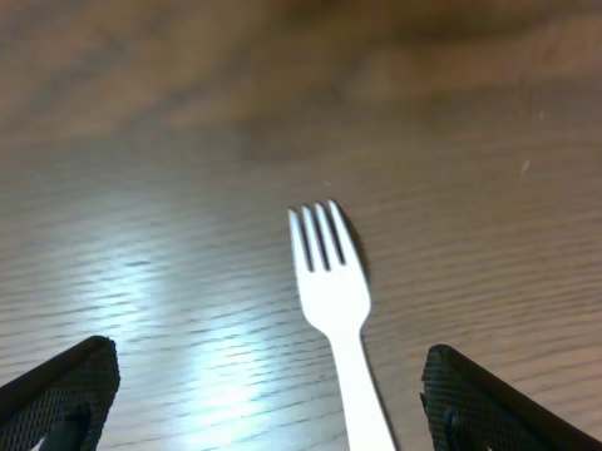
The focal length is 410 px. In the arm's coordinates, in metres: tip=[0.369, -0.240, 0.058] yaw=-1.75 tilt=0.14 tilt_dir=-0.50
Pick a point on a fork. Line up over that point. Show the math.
Fork: at (330, 279)
Spot straight below the gripper: (259, 260)
Offset right in the image ≈ 0.026 m
Offset up in the image ≈ -0.005 m
Image right, in the arm's axes = (cos(yaw), sin(yaw)) = (cos(-1.75), sin(-1.75)) = (-0.178, -0.984)
Image up, in the arm's axes = (-sin(yaw), cos(yaw)) = (0.984, -0.178)
Move = offset right × image right + offset up × image up = 0.026 × (-0.178, -0.984) + (-0.005) × (0.984, -0.178) = (-0.010, -0.025) m
New position = tip + move = (0.369, -0.240) + (-0.010, -0.025) = (0.359, -0.265) m
Distance to move = √((-0.010)² + (-0.025)²) = 0.027 m
Already lined up (within 0.02 m)? 0.027 ≥ 0.02, so no
